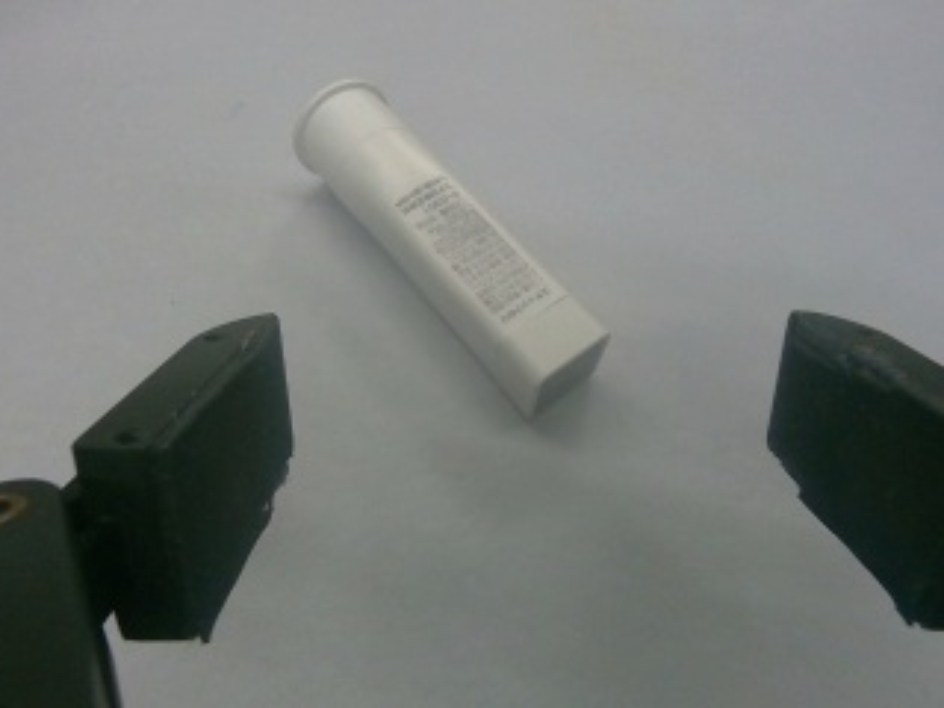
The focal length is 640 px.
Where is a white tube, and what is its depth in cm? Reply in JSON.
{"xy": [526, 331], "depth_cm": 12.4}
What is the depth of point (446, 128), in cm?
18.1
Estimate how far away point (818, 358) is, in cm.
8.1
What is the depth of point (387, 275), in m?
0.155
